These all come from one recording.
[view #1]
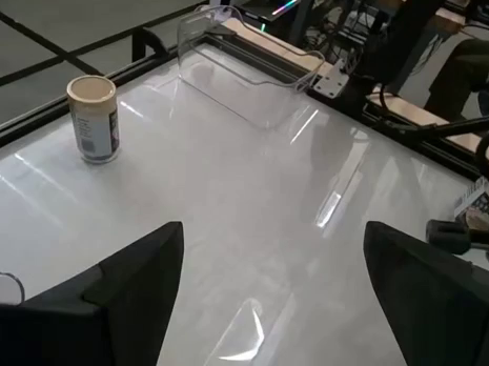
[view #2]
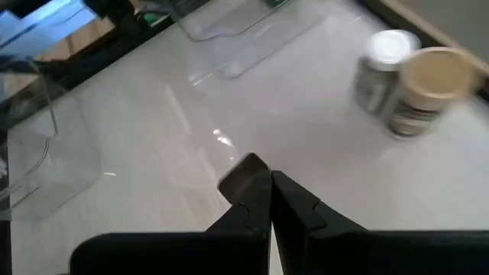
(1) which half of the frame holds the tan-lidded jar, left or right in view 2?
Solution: Right.
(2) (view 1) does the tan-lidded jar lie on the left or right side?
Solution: Left.
